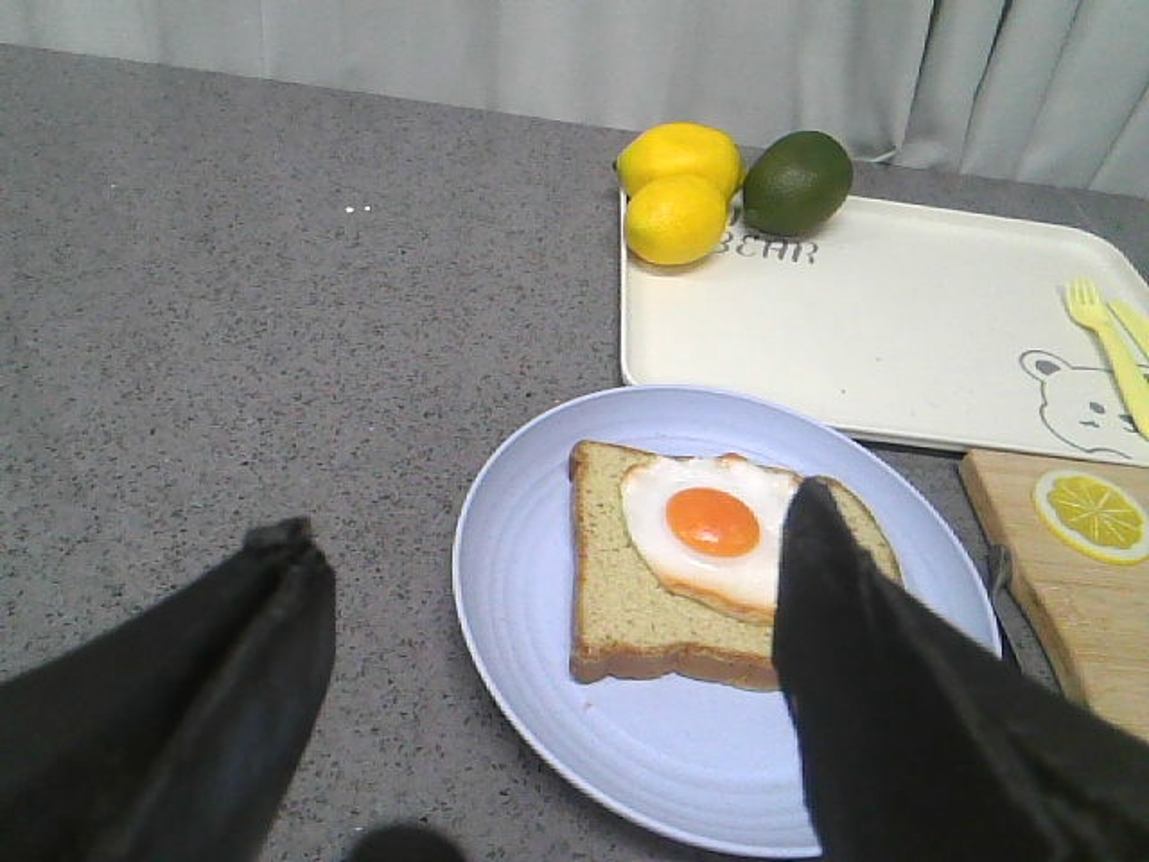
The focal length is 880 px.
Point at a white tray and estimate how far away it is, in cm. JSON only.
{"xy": [911, 324], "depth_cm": 57.1}
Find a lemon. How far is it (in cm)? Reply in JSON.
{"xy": [675, 216], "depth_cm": 55.1}
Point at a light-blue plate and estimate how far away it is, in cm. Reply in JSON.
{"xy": [692, 758], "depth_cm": 33.3}
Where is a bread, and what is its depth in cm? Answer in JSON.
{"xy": [636, 629], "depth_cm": 34.5}
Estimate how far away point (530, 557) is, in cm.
38.1
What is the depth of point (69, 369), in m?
0.443
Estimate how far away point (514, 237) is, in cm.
59.1
